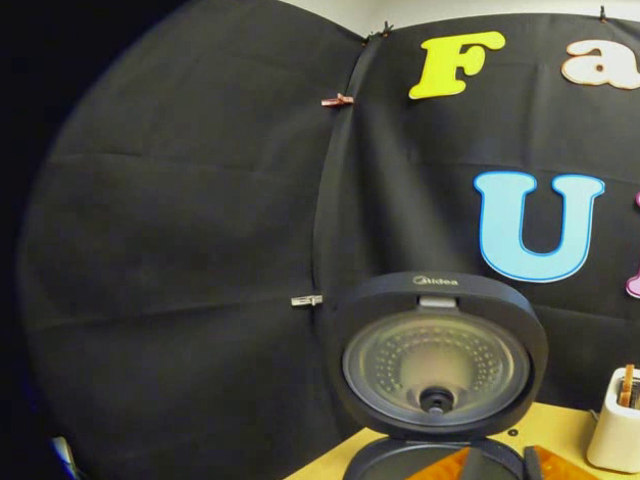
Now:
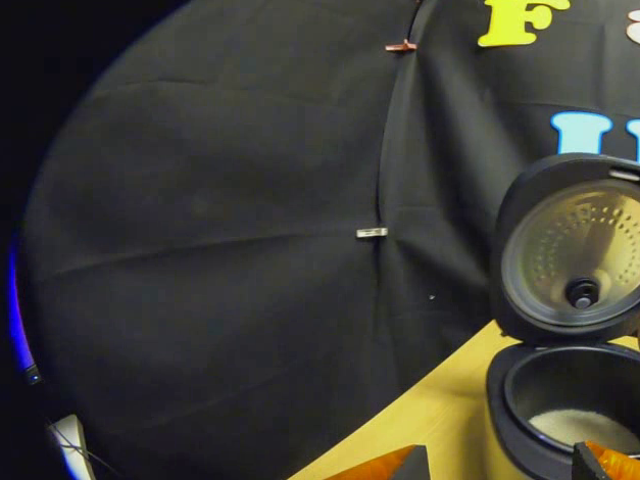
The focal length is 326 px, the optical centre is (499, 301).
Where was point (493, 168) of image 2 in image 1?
[417, 235]
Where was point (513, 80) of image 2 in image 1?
[441, 136]
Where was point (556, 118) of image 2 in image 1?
[480, 180]
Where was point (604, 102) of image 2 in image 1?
[530, 157]
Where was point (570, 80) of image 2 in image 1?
[496, 133]
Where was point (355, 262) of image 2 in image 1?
[291, 331]
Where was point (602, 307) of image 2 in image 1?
[465, 411]
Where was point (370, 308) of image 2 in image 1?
[308, 370]
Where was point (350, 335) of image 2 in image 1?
[290, 395]
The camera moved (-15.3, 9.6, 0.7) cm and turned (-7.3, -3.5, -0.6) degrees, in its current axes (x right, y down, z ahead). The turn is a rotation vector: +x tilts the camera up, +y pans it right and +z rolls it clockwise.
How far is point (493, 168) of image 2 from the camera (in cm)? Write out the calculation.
Match in image 1: (417, 235)
Lens distortion: too large to triangulate
Estimated depth ≈ 80.8 cm
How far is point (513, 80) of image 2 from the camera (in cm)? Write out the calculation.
Match in image 1: (441, 136)
Lens distortion: too large to triangulate
Estimated depth ≈ 72.5 cm
